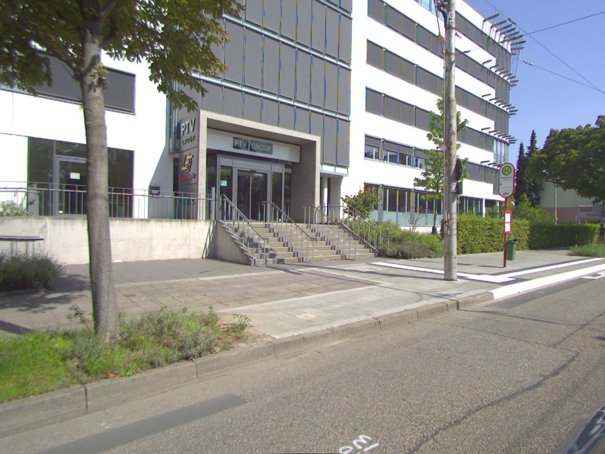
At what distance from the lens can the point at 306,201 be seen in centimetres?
1927

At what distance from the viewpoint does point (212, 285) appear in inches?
322

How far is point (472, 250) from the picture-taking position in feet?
60.4

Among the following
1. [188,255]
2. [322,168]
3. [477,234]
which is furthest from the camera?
[322,168]

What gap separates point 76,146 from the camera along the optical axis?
55.0 ft

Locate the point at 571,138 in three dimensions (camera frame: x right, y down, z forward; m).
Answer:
(21.57, -6.83, 29.68)

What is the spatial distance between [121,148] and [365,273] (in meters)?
11.3

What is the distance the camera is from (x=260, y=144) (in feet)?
58.8

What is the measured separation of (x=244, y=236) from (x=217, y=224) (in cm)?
172

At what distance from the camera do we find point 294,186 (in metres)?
20.0

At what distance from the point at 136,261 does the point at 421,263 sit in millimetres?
9282

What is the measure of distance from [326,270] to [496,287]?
4331 millimetres

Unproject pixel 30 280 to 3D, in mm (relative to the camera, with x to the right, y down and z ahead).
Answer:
(-5173, 977, 7234)

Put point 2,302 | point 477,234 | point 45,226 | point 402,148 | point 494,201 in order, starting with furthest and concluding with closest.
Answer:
point 494,201 → point 402,148 → point 477,234 → point 45,226 → point 2,302

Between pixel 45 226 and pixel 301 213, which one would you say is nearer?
pixel 45 226

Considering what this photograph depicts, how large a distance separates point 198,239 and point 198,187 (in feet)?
8.18

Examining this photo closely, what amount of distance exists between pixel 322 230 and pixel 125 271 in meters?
8.52

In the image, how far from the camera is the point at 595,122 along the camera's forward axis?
2815 centimetres

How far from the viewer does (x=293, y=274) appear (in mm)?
9954

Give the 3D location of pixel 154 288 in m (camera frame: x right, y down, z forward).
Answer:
(-2.98, 1.19, 7.63)

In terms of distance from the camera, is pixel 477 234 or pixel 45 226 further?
pixel 477 234

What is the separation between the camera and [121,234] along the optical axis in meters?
11.6

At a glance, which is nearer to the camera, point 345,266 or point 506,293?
point 506,293
